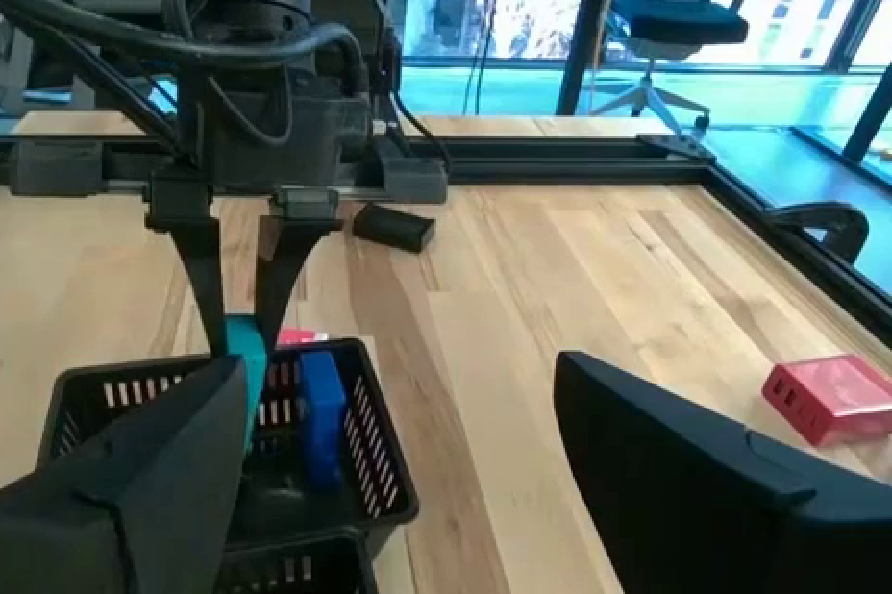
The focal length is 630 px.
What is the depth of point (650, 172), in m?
0.620
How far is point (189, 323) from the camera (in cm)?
41.8
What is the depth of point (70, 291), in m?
0.439
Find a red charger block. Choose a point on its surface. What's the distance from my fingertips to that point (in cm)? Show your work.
Where the fingertips would meet: pixel (415, 375), depth ~ 10.9 cm
Red charger block: pixel (839, 402), depth ~ 34.6 cm
Forward = object depth - fingertip depth = 34.6 - 10.9 = 23.7 cm
Right of the fingertips ~ 26.1 cm
Down from the fingertips ~ 5.7 cm
Total distance = sqrt(forward**2 + right**2 + down**2) = sqrt(23.7**2 + 26.1**2 + 5.7**2) = 35.7 cm
